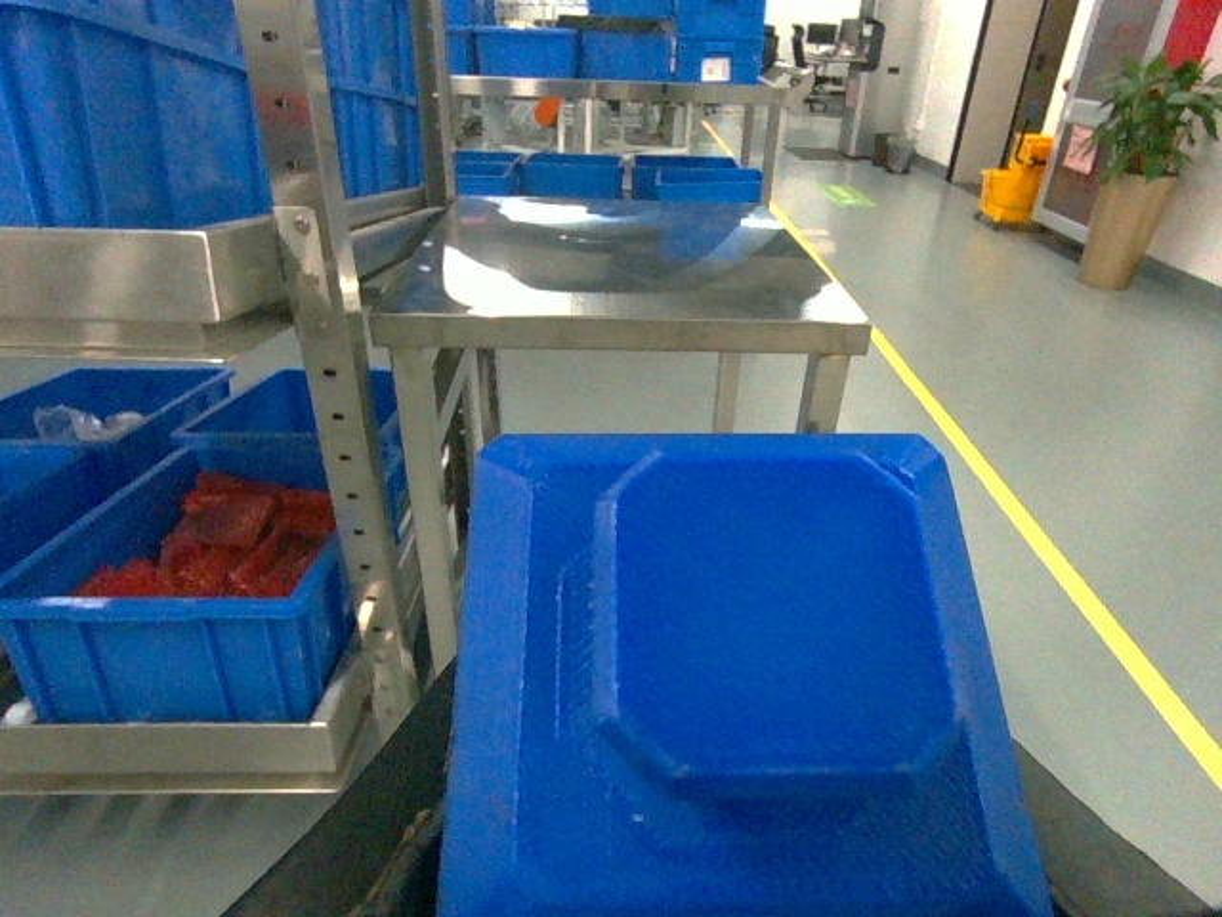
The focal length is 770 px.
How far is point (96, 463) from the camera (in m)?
1.23
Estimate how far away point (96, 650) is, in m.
0.85
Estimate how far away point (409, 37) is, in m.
1.22
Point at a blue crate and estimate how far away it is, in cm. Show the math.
Position in the image: (804, 726)
Endpoints: (459, 676), (995, 676)
Apparent size = 995 - 459 = 536 px
True size ≈ 4.4 cm
Depth = focal length · true size / apparent size = 770 · 4.4 / 536 = 6.3 cm
